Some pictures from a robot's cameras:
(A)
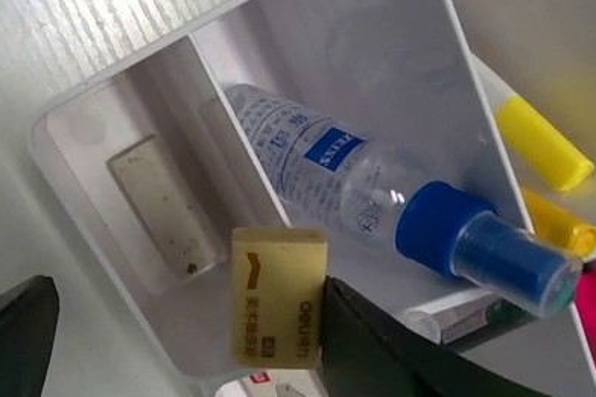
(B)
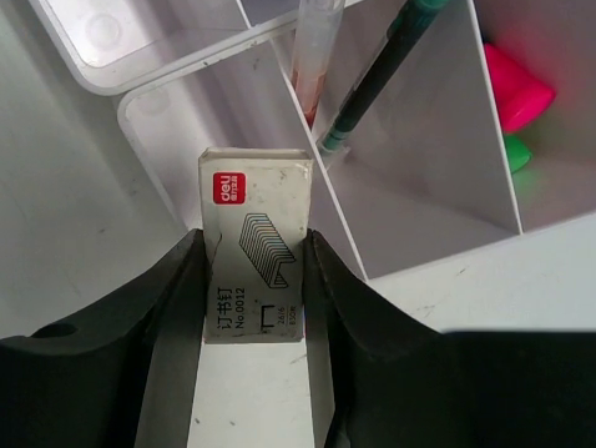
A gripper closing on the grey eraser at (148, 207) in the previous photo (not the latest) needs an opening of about 0.9 inches.
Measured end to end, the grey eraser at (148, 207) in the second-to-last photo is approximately 2.3 inches.
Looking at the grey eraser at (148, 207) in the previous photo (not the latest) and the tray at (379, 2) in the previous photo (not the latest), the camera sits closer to the tray.
